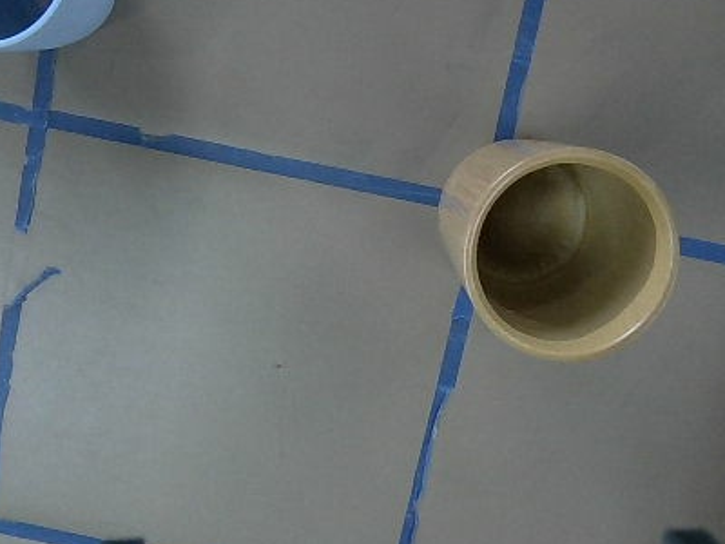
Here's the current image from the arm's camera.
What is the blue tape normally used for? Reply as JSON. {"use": "masking or marking surfaces"}
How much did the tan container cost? I can't tell its price from a photo.
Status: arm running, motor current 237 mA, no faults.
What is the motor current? 237 mA
depth of the point at column 606, row 414
I need it in centimeters. Return JSON. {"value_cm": 46.7}
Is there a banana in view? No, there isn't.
